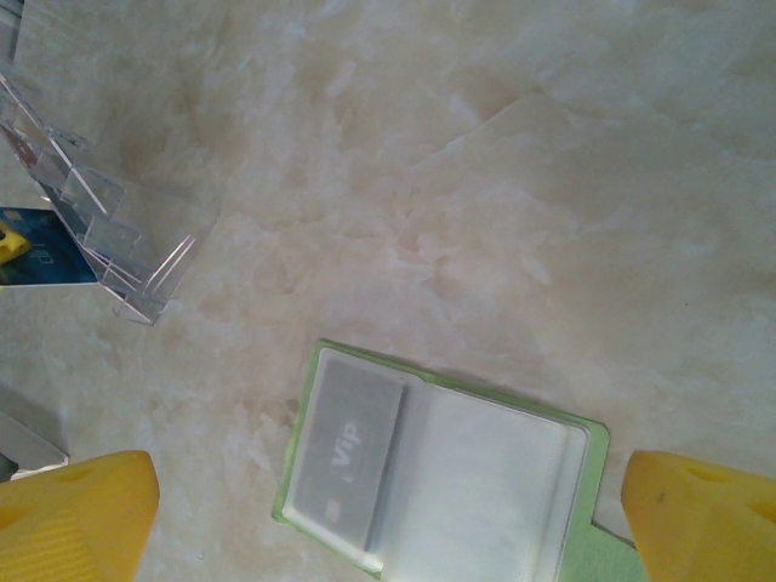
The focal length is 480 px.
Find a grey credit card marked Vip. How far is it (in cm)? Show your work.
Position in the image: (359, 400)
Edges: (327, 528), (365, 370)
Size in the image = sqrt((365 - 327)**2 + (528 - 370)**2) = 163 px
Actual size ~ 8.4 cm
Distance from the camera = focal length * actual size / size in the image = 480 * 8.4 / 163 = 24.7 cm
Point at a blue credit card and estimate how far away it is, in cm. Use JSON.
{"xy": [55, 261], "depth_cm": 30.2}
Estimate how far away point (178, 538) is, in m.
0.312
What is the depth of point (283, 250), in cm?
30.1
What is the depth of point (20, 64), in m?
0.558
